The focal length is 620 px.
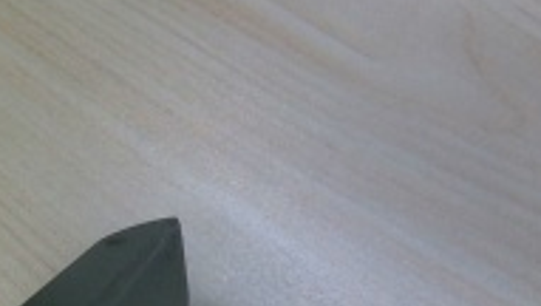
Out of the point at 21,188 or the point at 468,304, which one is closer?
the point at 468,304

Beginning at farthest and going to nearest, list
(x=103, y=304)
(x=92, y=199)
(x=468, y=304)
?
(x=92, y=199)
(x=468, y=304)
(x=103, y=304)

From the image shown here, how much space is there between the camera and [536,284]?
0.10m

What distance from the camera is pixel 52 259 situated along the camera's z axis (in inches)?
4.57

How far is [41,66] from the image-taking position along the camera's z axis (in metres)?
0.14

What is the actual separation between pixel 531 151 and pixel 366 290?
0.138ft

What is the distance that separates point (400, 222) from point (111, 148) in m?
0.06

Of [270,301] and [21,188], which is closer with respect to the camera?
[270,301]

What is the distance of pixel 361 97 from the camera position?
125 mm

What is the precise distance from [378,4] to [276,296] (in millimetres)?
70

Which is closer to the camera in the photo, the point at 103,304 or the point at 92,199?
the point at 103,304

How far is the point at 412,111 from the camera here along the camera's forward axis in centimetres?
12.1

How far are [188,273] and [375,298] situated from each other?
0.108ft

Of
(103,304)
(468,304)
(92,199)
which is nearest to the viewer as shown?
(103,304)

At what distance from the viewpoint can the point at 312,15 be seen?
139 mm

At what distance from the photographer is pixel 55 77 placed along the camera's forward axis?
13.9 centimetres

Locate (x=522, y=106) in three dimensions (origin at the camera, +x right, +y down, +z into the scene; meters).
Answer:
(0.050, -0.010, 0.118)

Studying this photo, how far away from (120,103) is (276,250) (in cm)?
4.7

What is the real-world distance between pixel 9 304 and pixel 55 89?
0.05m

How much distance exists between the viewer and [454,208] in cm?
10.8

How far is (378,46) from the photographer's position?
13.1cm

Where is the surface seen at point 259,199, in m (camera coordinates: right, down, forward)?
(-0.002, 0.009, 0.116)

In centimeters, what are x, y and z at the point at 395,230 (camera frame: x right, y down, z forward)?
(2.2, 1.4, 10.8)
